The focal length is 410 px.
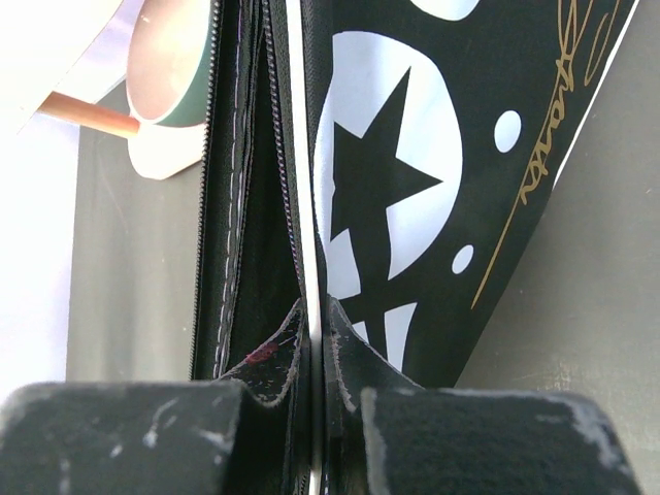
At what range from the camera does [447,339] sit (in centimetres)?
23.5

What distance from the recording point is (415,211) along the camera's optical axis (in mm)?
180

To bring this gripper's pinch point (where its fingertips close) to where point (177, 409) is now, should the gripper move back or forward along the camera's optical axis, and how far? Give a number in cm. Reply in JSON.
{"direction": "back", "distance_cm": 11.6}

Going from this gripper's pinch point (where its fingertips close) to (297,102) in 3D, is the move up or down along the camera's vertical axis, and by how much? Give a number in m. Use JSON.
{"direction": "up", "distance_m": 0.064}

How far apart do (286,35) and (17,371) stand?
2.835 ft

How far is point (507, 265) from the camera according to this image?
25.2 centimetres

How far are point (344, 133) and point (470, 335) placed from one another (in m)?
0.168

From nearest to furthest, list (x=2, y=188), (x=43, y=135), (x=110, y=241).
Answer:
(x=110, y=241)
(x=2, y=188)
(x=43, y=135)

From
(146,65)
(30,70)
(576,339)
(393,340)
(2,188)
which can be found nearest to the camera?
(393,340)

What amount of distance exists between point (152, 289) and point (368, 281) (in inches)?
18.35

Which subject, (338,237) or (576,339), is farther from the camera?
(576,339)

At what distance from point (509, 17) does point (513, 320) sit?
172mm

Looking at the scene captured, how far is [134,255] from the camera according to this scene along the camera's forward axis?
60.1cm

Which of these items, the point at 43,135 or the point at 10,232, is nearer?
the point at 10,232

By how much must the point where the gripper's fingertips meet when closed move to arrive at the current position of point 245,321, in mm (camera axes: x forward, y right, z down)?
(4, -28, 6)

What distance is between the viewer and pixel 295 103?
0.120m

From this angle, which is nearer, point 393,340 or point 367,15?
point 367,15

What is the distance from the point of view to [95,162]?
73.8cm

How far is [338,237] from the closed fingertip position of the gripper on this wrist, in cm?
2.8

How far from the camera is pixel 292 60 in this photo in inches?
4.64

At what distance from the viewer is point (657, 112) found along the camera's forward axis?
0.716 ft

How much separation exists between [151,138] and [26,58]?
0.682 feet

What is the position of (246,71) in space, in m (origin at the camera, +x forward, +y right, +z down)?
(0.125, -0.026, -0.056)

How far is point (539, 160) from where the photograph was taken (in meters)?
0.232

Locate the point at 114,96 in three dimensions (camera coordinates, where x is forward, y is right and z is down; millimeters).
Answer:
(711, -382, -275)

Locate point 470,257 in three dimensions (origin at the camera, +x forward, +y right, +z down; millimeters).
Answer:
(222, 77, 3)
